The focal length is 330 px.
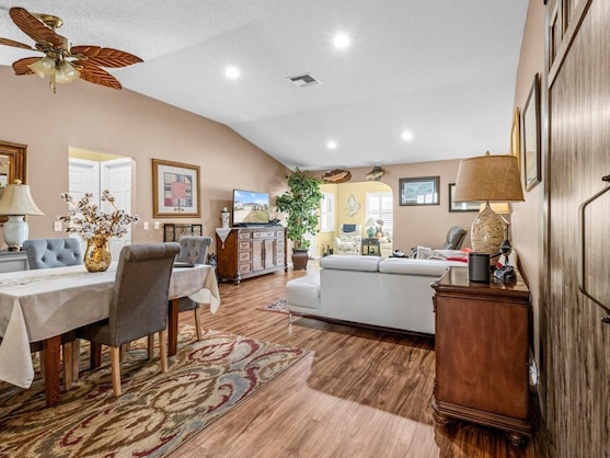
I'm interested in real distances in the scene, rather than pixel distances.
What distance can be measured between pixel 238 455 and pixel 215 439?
0.19 meters

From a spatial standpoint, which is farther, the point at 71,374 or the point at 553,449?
the point at 71,374

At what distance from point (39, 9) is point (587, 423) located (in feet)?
13.7

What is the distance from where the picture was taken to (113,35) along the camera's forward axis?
329cm

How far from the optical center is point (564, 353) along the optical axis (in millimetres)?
1164

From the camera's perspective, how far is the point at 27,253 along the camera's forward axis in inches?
116

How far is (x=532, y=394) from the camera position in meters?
2.07

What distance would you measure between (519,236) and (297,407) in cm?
251

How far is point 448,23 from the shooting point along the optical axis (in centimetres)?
314

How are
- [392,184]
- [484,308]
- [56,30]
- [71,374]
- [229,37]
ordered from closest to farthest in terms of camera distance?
[484,308]
[71,374]
[56,30]
[229,37]
[392,184]

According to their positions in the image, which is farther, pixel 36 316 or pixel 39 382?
pixel 39 382

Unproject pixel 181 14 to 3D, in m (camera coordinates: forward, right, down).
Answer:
(3.05, -1.10, -1.92)

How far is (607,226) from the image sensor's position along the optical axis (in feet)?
2.50

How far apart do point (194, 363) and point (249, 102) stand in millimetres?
4051

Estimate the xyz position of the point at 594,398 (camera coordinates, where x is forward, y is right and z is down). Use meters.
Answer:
(0.85, 0.77, 0.45)

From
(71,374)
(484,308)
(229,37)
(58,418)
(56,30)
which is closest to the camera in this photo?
(484,308)

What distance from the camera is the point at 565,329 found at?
45.5 inches

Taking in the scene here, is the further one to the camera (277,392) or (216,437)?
(277,392)

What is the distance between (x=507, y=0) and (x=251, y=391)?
12.3ft

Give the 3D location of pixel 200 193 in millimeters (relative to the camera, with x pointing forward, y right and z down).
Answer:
(6146, -1862, -645)

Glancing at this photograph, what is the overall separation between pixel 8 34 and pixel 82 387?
3.06m

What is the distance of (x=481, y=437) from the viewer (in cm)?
171

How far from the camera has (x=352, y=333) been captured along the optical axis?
335cm
